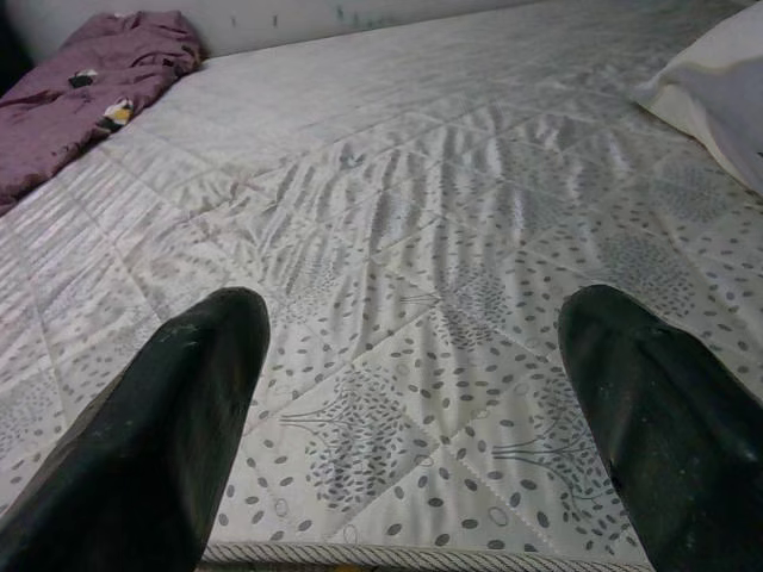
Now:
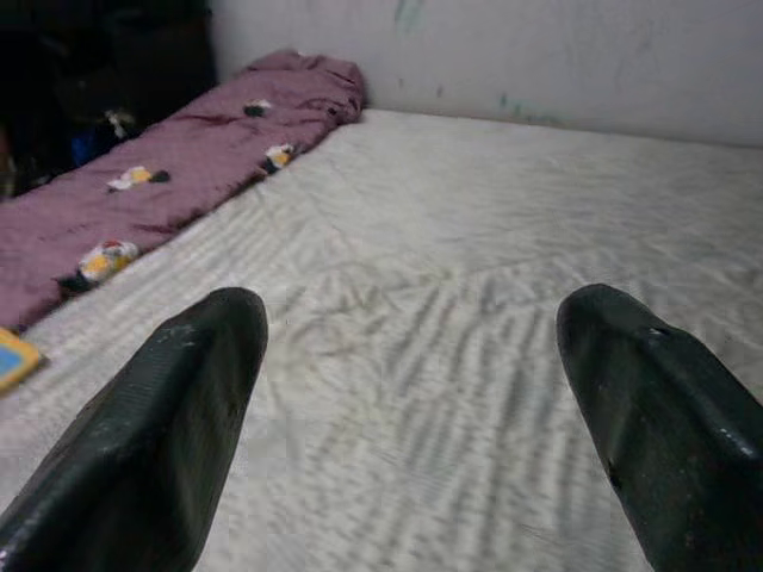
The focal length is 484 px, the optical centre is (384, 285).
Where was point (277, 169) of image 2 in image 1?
[120, 126]
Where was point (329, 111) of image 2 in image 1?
[165, 63]
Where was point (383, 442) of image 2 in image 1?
[261, 285]
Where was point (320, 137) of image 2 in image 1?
[161, 89]
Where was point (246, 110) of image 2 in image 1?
[71, 82]
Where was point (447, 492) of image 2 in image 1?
[330, 300]
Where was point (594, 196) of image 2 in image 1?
[438, 62]
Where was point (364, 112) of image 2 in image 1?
[205, 62]
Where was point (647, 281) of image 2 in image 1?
[495, 105]
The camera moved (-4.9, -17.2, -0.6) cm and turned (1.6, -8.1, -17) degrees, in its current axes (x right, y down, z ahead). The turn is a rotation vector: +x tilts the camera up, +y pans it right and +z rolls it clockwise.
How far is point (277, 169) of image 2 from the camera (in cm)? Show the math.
Match in image 1: (120, 126)
Lens distortion: small
With the camera's turn undone = (120, 126) rotated by (-1.6, 8.1, 17) degrees = (255, 93)
Parallax in y = 93 - 169 = -76 px
Pixels from centre = 93 - 285 = -192 px
Depth = (focal length · move down - pixels from centre · move ahead) / parallax = (484 · (-17.2) - (-192) · (-0.6)) / (-76) = (-8324.8 - 115.2) / (-76) = -8440 / (-76) = 111.1 cm
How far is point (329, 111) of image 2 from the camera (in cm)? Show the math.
Match in image 1: (165, 63)
Lens distortion: small
With the camera's turn undone = (165, 63) rotated by (-1.6, 8.1, 17) degrees = (311, 46)
Parallax in y = 46 - 111 = -65 px
Pixels from centre = 46 - 285 = -239 px
Depth = (focal length · move down - pixels from centre · move ahead) / parallax = (484 · (-17.2) - (-239) · (-0.6)) / (-65) = (-8324.8 - 143.4) / (-65) = -8468.2 / (-65) = 130.3 cm
